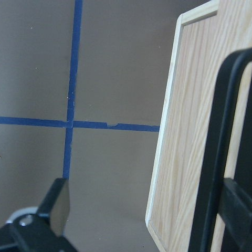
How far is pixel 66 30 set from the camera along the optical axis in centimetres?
32.1

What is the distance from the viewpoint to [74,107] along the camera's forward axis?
34.6cm

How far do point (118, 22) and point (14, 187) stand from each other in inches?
10.81

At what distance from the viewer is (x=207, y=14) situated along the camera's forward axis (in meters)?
0.286

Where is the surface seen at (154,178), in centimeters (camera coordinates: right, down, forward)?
(4.5, 8.4, 39.4)

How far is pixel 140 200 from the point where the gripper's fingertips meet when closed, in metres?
0.262

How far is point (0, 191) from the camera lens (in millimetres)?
347

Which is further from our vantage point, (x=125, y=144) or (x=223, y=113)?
(x=125, y=144)

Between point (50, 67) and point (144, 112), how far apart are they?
0.149 m

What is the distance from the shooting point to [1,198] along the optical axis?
0.349 metres

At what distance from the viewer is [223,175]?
138mm

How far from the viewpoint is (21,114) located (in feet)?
1.085

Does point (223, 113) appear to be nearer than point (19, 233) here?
No

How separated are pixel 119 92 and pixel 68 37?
10.1 centimetres

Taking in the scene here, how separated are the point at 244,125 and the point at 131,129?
0.226 m

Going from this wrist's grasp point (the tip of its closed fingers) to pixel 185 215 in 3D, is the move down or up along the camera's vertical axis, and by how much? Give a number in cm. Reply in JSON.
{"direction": "down", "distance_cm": 7.1}

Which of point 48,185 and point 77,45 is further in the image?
point 48,185

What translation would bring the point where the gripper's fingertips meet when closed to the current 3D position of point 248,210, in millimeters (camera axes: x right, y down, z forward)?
(44, -1, -51)

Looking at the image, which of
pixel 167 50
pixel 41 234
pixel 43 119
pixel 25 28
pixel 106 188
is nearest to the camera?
pixel 41 234

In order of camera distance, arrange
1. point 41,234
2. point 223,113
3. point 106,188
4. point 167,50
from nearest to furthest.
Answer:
point 41,234 → point 223,113 → point 167,50 → point 106,188

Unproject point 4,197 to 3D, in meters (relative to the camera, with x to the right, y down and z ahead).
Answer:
(-0.175, 0.103, 0.350)

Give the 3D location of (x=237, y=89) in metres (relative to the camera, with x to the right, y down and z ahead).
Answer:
(0.061, -0.020, 0.134)

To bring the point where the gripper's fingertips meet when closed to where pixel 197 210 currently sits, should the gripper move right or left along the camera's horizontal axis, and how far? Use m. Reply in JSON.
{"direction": "right", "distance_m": 0.033}

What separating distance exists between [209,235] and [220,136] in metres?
0.058

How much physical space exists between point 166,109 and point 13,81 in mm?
217

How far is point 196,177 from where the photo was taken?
0.283 m

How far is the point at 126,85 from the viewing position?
1.172ft
